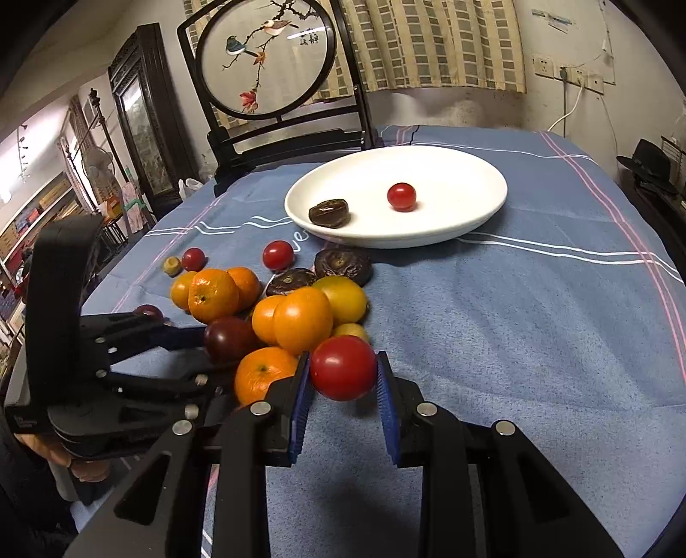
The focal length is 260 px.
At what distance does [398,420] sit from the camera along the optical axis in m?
0.072

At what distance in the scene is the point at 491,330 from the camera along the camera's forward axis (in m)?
0.154

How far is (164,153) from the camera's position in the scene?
1.152 meters

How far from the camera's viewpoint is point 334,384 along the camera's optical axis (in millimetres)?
102

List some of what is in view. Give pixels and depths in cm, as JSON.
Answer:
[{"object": "glossy oval white plate", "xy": [472, 171], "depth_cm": 28.5}, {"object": "shiny red tomato", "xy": [343, 367], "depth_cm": 10.3}]

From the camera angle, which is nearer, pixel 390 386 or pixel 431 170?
pixel 390 386

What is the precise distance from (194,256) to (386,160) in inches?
11.85

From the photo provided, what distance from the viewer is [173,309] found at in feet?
0.824

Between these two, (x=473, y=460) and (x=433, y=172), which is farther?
(x=433, y=172)

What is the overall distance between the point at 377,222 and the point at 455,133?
0.406 m

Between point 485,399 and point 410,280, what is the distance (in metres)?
0.108

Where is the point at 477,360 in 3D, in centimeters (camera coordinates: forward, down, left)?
(14.3, 4.2, -8.1)

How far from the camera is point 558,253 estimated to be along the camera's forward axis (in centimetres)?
18.2

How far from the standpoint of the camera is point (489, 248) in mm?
208

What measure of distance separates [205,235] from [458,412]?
1.299ft

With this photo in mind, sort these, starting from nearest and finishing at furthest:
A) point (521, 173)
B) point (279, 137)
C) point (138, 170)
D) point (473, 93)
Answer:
1. point (521, 173)
2. point (473, 93)
3. point (279, 137)
4. point (138, 170)

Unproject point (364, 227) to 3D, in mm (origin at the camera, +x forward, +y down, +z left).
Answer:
(264, -66, -21)

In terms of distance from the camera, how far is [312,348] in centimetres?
14.4
